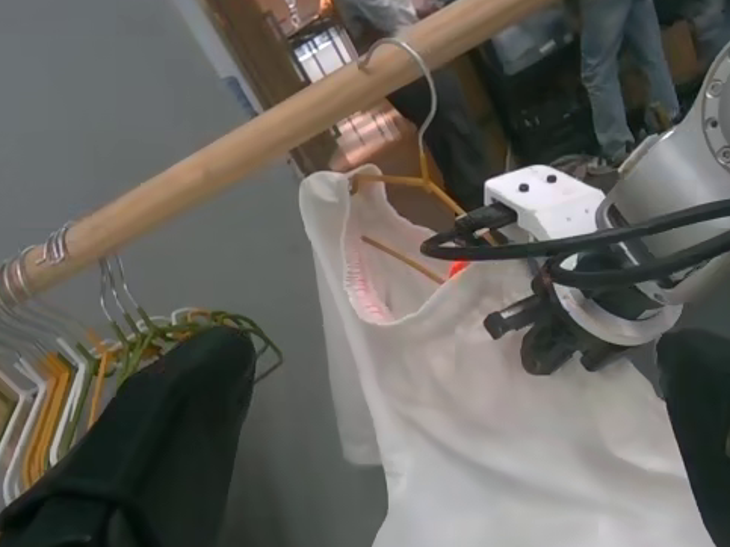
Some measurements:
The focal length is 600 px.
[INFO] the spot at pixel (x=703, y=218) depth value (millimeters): 216
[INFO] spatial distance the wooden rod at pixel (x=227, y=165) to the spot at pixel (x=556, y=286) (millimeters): 200
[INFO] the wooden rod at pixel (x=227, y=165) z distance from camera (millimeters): 354
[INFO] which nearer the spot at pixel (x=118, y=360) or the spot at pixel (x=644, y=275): spot at pixel (x=644, y=275)
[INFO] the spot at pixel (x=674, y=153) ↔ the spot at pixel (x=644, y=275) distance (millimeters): 54
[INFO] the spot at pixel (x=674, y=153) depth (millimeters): 239
